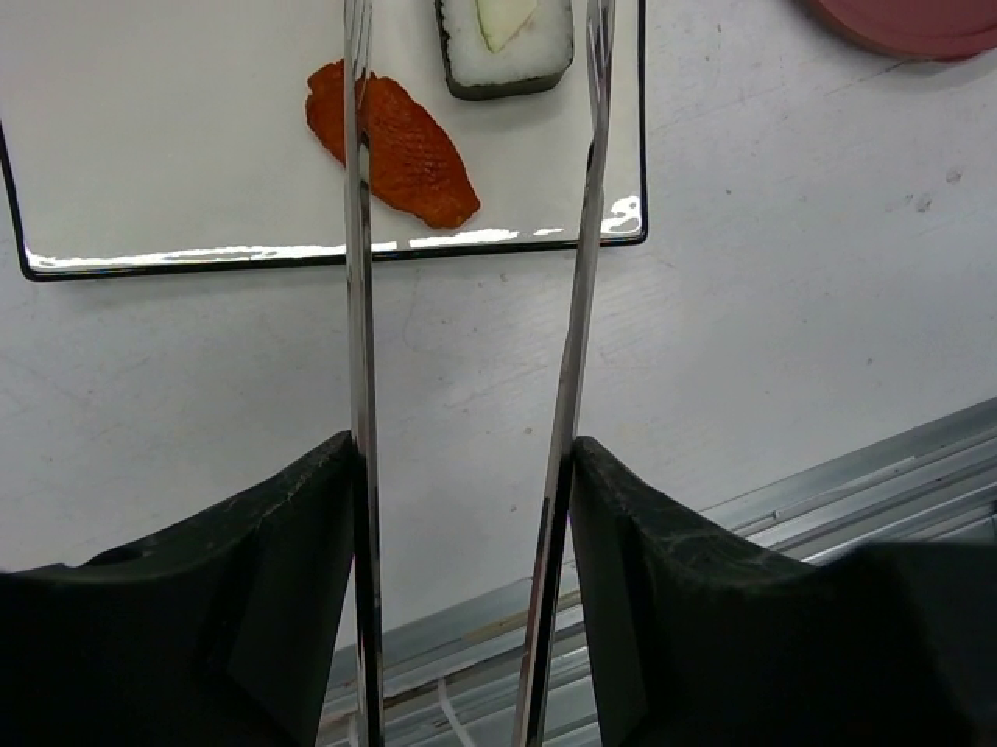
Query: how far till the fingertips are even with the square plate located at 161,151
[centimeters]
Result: Looks like 10.7 cm.
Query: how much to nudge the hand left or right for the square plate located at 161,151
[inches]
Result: About 4.2 in to the left.
